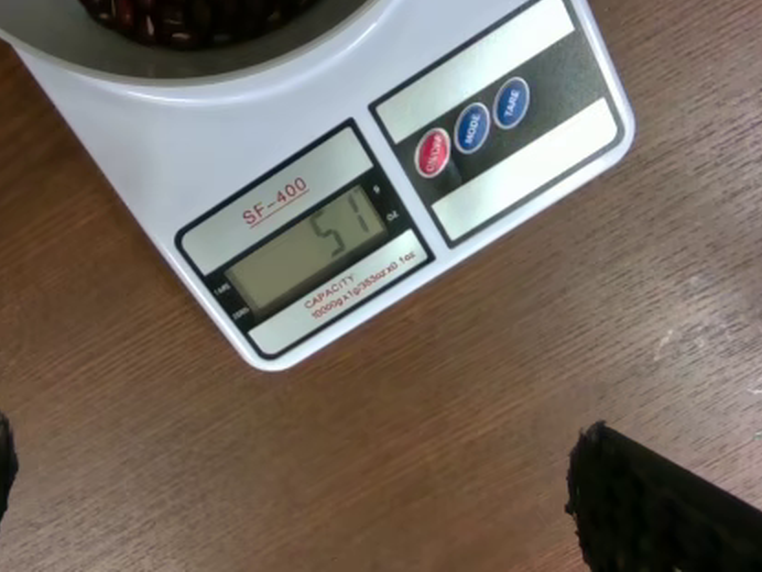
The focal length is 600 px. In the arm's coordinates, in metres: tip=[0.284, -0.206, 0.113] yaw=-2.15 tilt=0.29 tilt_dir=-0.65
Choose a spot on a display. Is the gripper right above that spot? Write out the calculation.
Display: pixel (321, 242)
Spot straight below the gripper: (293, 291)
Gap right in the picture ≈ 0.009 m
Gap up in the picture ≈ 0.017 m
Picture right, in the arm's axes = (cos(yaw), sin(yaw)) = (cos(-2.15), sin(-2.15)) = (-0.547, -0.837)
Picture up, in the arm's axes = (-sin(yaw), cos(yaw)) = (0.837, -0.547)
Move = gap right * picture right + gap up * picture up = 0.009 * (-0.547, -0.837) + 0.017 * (0.837, -0.547) = (0.009, -0.017) m
Goal = tip + move = (0.284, -0.206) + (0.009, -0.017) = (0.293, -0.223) m
Distance to move = sqrt(0.009^2 + (-0.017)^2) = 0.019 m
Lined up (within 0.02 m)? 0.019 < 0.02, so yes
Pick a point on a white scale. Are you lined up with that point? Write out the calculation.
White scale: pixel (321, 171)
Spot straight below the gripper: (293, 291)
Gap right in the picture ≈ 0.008 m
Gap up in the picture ≈ 0.040 m
Picture right, in the arm's axes = (cos(yaw), sin(yaw)) = (cos(-2.15), sin(-2.15)) = (-0.547, -0.837)
Picture up, in the arm's axes = (-sin(yaw), cos(yaw)) = (0.837, -0.547)
Move = gap right * picture right + gap up * picture up = 0.008 * (-0.547, -0.837) + 0.040 * (0.837, -0.547) = (0.029, -0.029) m
Goal = tip + move = (0.284, -0.206) + (0.029, -0.029) = (0.313, -0.235) m
Distance to move = sqrt(0.029^2 + (-0.029)^2) = 0.041 m
Lined up (within 0.02 m)? 0.041 >= 0.02, so no
